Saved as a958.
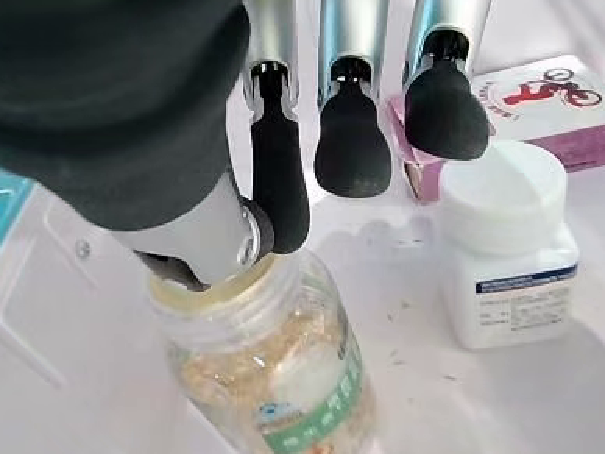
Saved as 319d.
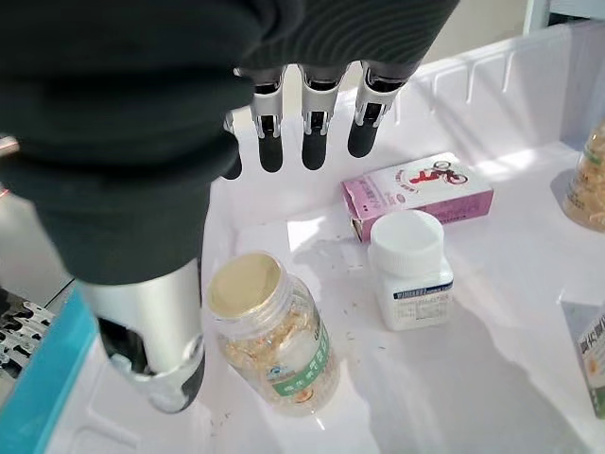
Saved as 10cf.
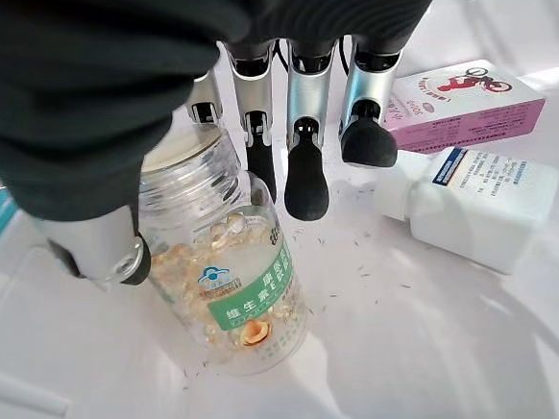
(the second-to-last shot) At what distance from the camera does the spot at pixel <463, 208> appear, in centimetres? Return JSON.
{"answer_cm": 23.7}
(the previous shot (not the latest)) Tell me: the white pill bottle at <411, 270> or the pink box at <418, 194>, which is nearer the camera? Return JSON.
{"answer": "white pill bottle"}
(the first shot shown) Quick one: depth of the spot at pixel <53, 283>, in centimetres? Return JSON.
{"answer_cm": 13.6}
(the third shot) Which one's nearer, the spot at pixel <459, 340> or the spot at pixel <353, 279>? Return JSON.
{"answer": "spot at pixel <459, 340>"}
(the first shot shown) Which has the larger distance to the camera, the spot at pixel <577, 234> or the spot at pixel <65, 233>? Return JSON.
{"answer": "spot at pixel <577, 234>"}
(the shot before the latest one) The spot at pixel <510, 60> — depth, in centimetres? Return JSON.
{"answer_cm": 23.6}
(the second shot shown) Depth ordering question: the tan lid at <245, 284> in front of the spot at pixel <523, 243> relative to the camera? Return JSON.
{"answer": true}
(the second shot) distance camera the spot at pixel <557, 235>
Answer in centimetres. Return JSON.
{"answer_cm": 21.0}
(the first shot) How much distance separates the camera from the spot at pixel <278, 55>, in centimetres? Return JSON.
{"answer_cm": 12.1}
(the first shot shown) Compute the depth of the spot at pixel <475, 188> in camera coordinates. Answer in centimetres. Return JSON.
{"answer_cm": 14.4}
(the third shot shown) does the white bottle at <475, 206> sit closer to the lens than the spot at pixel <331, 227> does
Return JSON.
{"answer": true}
